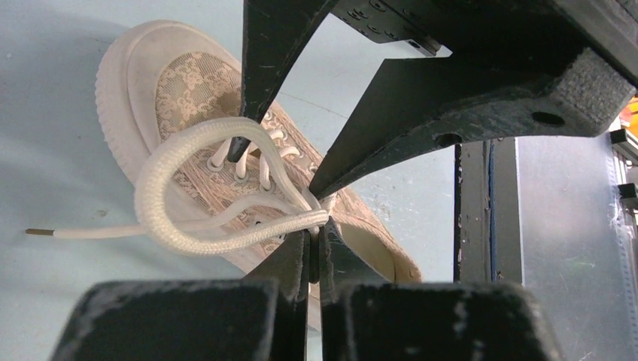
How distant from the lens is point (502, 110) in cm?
8.4

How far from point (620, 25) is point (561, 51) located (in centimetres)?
1.0

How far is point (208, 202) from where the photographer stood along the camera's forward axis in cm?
17.0

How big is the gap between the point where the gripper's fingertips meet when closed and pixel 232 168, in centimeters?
5.4

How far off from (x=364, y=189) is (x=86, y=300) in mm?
274

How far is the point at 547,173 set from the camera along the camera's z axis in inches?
19.59

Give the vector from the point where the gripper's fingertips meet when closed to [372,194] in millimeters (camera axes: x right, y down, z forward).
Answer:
(50, -5, 154)

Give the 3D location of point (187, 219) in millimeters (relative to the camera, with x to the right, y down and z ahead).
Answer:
(-73, 21, 177)

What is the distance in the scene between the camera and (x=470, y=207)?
0.38m

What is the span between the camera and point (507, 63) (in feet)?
0.27

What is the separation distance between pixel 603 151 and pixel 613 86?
77.2cm

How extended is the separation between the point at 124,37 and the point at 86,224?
0.11 meters

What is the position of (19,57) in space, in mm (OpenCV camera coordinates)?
(-171, -70, 182)

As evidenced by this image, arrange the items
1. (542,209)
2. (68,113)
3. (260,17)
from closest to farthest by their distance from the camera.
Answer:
1. (260,17)
2. (68,113)
3. (542,209)

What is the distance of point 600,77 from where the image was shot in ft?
0.23

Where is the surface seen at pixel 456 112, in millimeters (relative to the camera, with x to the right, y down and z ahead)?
(39, -20, 94)

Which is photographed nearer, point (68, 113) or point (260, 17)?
point (260, 17)

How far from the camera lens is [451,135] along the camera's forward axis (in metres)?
0.11

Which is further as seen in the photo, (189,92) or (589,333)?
(589,333)

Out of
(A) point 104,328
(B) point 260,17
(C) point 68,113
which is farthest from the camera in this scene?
(C) point 68,113

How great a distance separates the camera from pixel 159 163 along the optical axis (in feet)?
0.24

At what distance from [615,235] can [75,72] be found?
2.677ft

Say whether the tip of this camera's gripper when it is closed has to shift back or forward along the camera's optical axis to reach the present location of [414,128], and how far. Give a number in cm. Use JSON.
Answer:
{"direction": "back", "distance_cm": 4.2}

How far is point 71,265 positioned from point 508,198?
45.7cm

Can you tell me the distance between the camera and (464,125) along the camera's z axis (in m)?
0.10

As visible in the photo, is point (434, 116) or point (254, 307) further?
point (434, 116)

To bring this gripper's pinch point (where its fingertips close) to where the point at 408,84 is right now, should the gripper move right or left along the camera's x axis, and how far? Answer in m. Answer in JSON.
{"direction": "right", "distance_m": 0.035}
